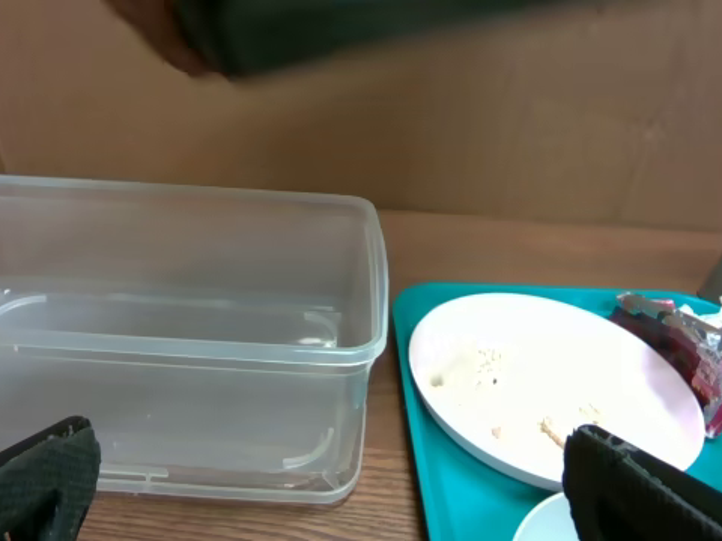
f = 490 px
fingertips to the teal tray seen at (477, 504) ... 79 millimeters right; 159 millimeters down; 113 millimeters forward.
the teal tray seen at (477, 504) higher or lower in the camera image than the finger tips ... Lower.
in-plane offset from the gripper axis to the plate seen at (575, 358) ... 183 millimeters right; 149 millimeters down.
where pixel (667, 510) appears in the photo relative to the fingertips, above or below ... Below.
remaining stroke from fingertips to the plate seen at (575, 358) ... 233 millimeters.
